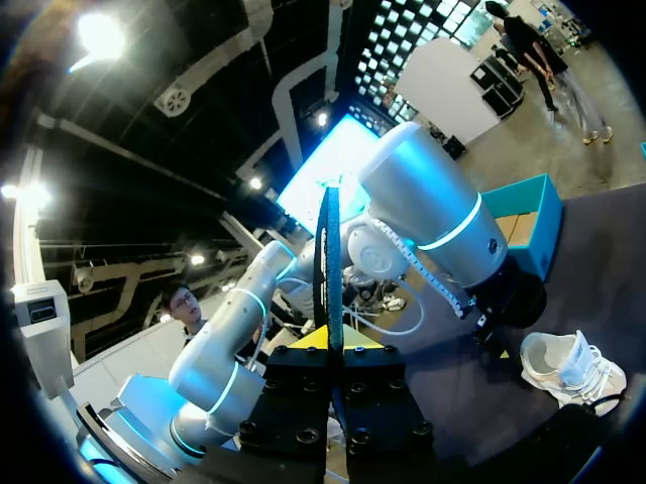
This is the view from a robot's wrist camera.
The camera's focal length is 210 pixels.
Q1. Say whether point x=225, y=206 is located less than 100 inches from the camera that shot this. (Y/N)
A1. N

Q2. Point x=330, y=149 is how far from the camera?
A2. Approximately 1642 millimetres.

